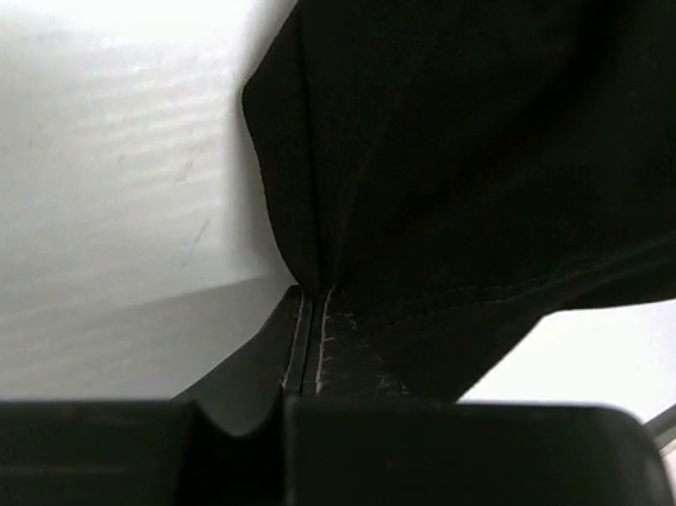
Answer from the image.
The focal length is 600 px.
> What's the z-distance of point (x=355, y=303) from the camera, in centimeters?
16.3 centimetres
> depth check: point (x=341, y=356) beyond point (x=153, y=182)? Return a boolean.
False
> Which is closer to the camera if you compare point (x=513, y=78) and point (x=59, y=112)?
Point (x=59, y=112)
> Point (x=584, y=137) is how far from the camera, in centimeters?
17.2 centimetres
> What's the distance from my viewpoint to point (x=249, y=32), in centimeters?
12.3 centimetres
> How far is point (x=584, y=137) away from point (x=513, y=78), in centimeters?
3.3 centimetres
